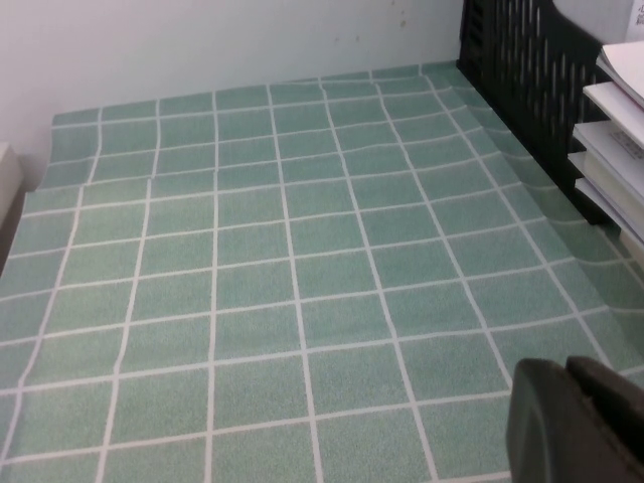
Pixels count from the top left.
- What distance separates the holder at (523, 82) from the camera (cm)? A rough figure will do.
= 45
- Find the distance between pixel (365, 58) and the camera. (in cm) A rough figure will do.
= 57
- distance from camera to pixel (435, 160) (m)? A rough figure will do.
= 0.46
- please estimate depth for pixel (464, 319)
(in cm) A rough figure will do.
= 33
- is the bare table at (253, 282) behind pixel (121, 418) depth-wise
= Yes
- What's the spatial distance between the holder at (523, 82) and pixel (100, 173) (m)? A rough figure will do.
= 0.33
